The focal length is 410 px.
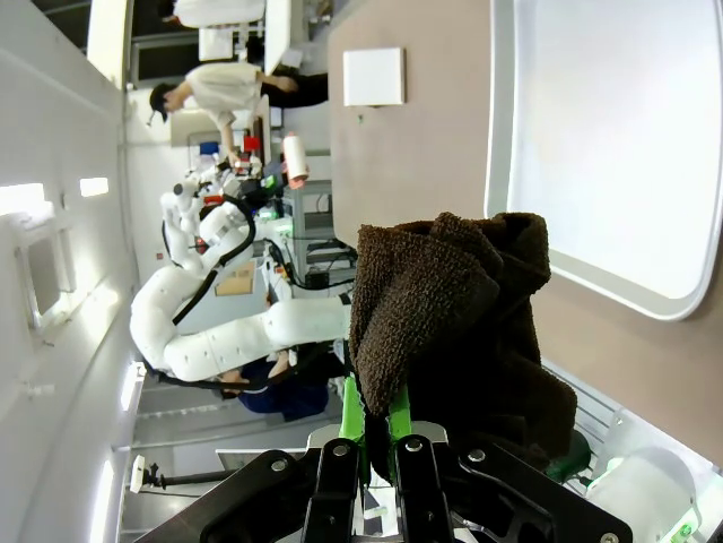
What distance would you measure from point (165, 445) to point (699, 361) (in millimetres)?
4570

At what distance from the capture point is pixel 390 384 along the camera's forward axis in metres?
0.118

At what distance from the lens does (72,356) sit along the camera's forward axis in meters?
2.808

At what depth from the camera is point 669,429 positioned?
0.287 meters

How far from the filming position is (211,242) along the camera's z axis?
3.786 ft

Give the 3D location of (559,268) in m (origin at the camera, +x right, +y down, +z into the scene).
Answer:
(0.203, -0.011, 0.390)

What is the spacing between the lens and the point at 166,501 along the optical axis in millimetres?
3111

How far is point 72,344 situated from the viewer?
2.859m

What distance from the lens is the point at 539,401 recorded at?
0.149 metres

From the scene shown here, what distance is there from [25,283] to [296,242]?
190.8 cm

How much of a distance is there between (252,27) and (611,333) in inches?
213.89

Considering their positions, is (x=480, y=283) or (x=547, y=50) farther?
(x=547, y=50)

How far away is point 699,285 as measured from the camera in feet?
0.840

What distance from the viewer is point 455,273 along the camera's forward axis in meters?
0.122

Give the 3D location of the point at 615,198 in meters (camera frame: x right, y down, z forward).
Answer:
(0.241, -0.077, 0.337)

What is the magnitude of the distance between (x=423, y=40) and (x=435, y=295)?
645 millimetres

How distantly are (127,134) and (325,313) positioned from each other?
232.25 inches

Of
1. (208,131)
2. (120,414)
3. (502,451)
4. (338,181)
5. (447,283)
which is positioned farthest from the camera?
(208,131)

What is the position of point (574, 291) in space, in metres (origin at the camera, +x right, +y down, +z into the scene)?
(0.227, 0.012, 0.401)

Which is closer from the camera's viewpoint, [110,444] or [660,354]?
[660,354]

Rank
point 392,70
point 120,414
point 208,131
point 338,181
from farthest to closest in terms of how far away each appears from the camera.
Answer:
1. point 208,131
2. point 120,414
3. point 338,181
4. point 392,70

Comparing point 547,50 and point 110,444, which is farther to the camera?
point 110,444

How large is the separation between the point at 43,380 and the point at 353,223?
101.21 inches
